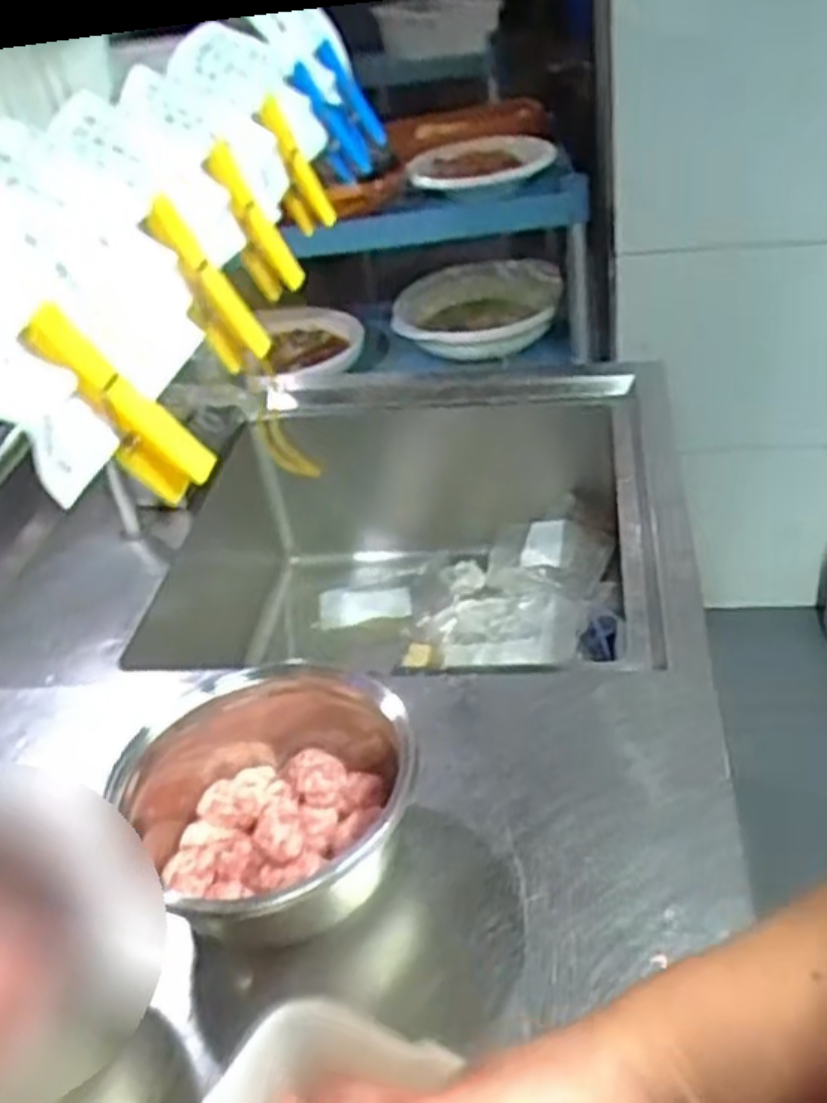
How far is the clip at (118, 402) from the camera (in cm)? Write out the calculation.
Edge pixels: (27, 323), (201, 487)
True size ≈ 6.4 cm
Size in pixels = sqrt((201 - 27)^2 + (487 - 323)^2) = 239 px
Focal length ≈ 970 px
Depth = focal length * true size / size in pixels = 970 * 6.4 / 239 = 26.0 cm
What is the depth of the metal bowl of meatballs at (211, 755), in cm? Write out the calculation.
Edge pixels: (105, 796), (411, 796)
True size ≈ 22.4 cm
Size in pixels = 411 - 105 = 306 px
Depth = focal length * true size / size in pixels = 970 * 22.4 / 306 = 71.0 cm
